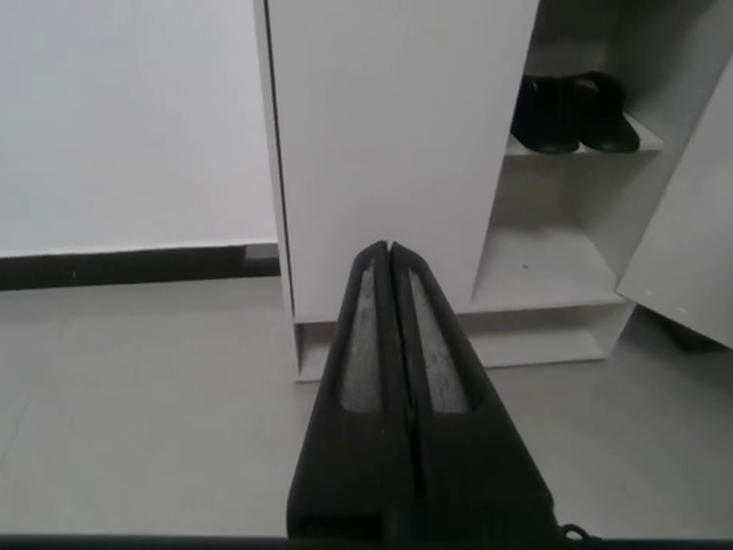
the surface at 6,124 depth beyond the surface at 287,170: 17.3 centimetres
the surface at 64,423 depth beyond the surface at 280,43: 23.7 centimetres
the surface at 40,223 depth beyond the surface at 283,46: 33.1 centimetres
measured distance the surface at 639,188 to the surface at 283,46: 44.6 centimetres
